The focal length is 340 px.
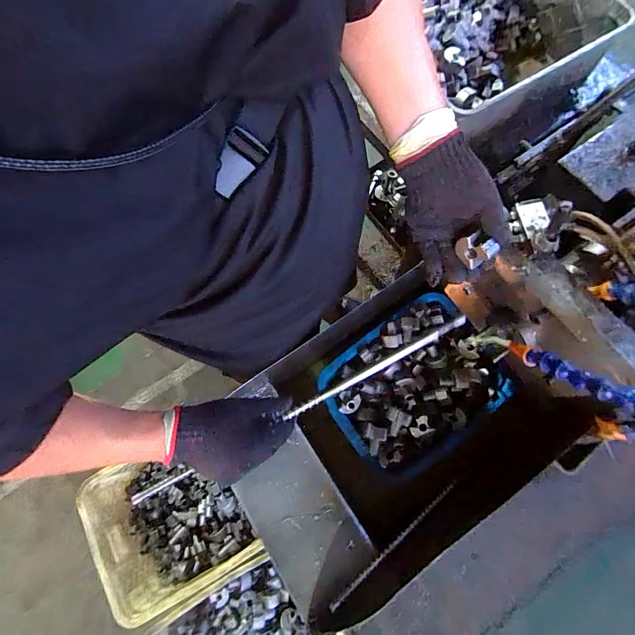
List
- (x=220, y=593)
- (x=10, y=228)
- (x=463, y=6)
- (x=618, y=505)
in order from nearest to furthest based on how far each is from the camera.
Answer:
(x=10, y=228)
(x=463, y=6)
(x=220, y=593)
(x=618, y=505)

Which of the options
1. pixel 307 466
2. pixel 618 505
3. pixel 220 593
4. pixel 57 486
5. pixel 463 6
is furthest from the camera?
pixel 57 486

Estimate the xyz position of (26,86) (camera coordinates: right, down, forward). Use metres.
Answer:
(-0.117, -0.093, 0.137)

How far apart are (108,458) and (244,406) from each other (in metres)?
0.15

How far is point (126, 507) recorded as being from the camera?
934mm

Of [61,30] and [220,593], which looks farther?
[220,593]

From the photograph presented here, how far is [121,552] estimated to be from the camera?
2.779 ft

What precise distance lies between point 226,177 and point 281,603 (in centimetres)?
91.1

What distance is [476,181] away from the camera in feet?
1.15

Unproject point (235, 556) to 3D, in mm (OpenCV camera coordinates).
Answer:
(-189, 553, 791)

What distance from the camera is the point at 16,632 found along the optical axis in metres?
1.10

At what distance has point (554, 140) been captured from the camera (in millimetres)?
557

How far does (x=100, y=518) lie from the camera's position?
2.763 feet

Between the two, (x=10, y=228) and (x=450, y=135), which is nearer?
(x=10, y=228)

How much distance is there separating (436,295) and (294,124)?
513 mm

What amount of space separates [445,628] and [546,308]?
44.45 inches

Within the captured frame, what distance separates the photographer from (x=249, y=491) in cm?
56.9

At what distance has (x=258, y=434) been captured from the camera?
1.353 feet

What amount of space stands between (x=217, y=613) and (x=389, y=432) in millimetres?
636

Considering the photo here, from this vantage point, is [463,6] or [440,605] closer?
[463,6]

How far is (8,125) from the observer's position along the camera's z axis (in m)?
0.14

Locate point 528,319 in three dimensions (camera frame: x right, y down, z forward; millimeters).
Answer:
(298, 3, 485)

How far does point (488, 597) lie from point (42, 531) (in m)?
1.50
